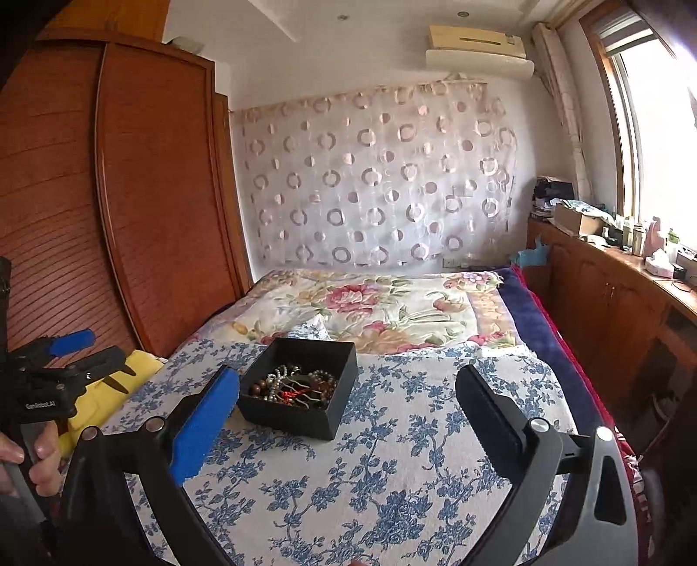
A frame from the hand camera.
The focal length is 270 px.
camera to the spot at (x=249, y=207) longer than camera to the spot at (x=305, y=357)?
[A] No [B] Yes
B
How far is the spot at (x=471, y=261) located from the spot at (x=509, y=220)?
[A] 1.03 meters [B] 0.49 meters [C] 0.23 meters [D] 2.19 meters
B
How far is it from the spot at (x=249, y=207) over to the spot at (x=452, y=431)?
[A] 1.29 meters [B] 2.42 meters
B
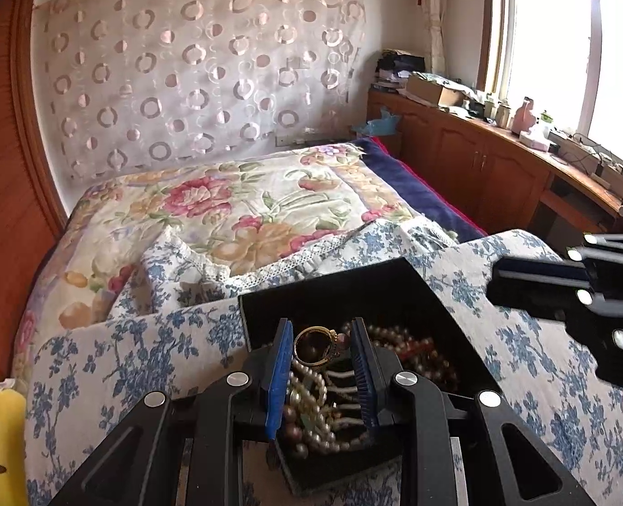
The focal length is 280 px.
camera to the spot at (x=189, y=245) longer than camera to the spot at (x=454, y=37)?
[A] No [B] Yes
A
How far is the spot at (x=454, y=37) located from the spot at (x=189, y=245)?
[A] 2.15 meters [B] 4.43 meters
A
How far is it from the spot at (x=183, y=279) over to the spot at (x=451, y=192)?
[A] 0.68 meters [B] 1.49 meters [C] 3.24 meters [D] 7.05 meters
B
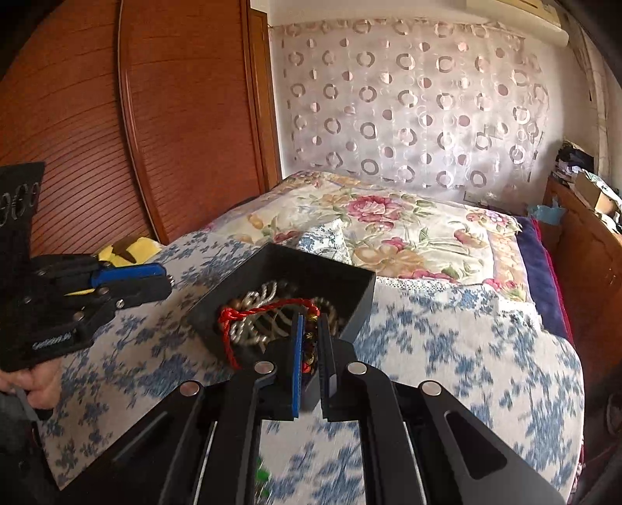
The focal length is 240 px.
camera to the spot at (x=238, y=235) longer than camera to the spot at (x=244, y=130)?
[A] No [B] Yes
A
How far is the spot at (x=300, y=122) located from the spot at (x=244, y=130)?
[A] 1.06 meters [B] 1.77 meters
A
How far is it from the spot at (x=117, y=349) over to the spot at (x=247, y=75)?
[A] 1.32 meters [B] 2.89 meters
A
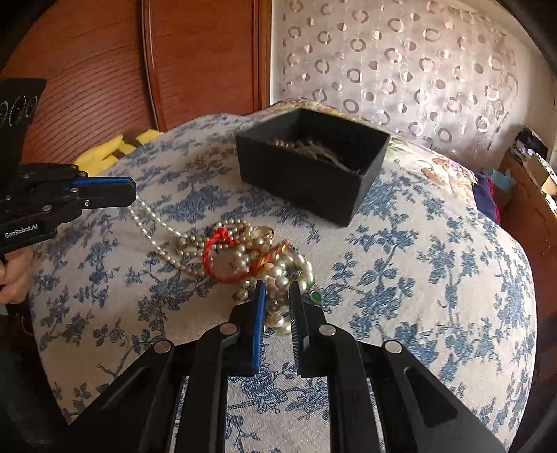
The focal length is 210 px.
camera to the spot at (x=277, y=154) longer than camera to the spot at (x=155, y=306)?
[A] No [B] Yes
B
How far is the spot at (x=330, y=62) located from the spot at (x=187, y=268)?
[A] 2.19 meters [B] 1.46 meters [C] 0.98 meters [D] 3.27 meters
A
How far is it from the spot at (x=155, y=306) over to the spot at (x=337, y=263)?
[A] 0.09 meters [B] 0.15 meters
B
